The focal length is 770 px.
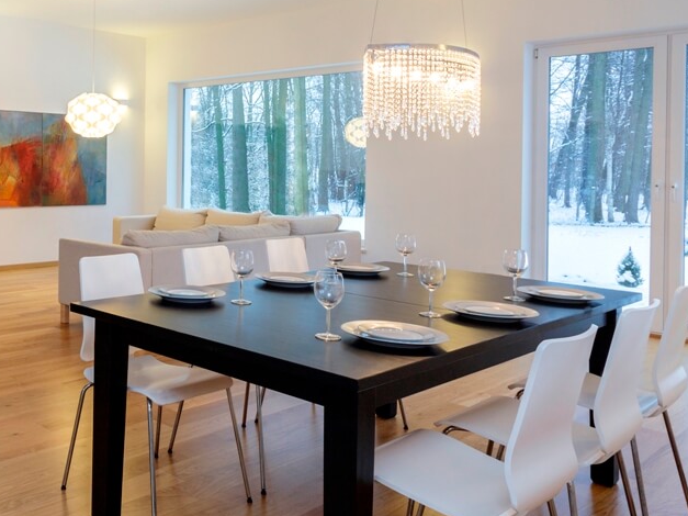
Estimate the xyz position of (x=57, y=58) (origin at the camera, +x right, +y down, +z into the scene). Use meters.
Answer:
(-3.32, -2.31, 8.81)

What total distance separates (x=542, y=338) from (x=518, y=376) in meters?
2.30

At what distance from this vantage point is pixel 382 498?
9.43 feet

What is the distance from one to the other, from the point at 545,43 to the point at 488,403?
4.48 meters

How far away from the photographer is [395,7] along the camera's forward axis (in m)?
7.11

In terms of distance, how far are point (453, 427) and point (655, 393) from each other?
78cm

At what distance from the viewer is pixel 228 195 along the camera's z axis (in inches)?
362

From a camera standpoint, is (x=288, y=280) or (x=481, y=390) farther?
(x=481, y=390)

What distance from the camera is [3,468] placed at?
299cm

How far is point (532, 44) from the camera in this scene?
645 centimetres

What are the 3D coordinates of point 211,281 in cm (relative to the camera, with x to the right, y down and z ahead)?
(-63, 11, 364)

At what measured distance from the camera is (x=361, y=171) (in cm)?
781

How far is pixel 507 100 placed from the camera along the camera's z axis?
652cm

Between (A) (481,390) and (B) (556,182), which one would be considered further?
(B) (556,182)

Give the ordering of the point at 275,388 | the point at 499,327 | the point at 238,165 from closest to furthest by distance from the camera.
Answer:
the point at 275,388
the point at 499,327
the point at 238,165

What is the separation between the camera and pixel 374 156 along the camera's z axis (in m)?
7.37

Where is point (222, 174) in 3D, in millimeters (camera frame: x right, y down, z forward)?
(-1474, -1013, 9257)

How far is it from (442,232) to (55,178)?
4.70 metres

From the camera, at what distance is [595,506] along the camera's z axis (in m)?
2.87

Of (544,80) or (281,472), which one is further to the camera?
(544,80)

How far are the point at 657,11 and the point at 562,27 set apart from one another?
71cm

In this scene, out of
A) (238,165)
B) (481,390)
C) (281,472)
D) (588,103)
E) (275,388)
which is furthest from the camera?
(238,165)

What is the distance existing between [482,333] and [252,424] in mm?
1676
